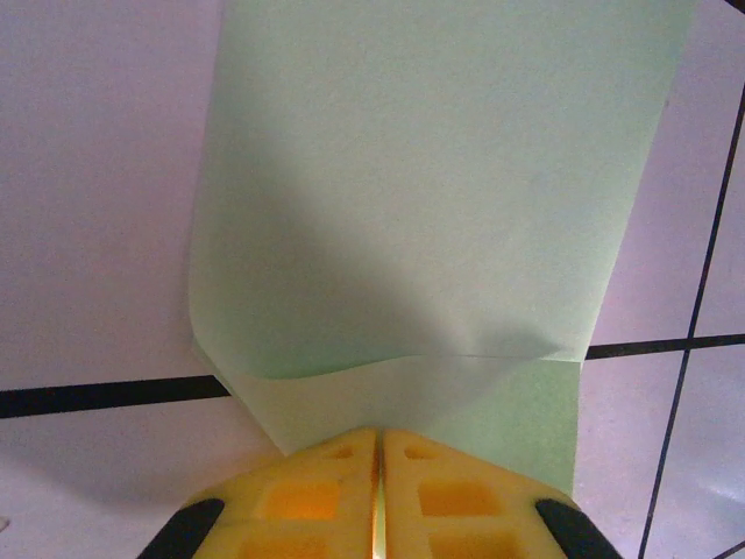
Q: distance from fingertips to the paper located at x=423, y=165? Measure in meters.
A: 0.06m
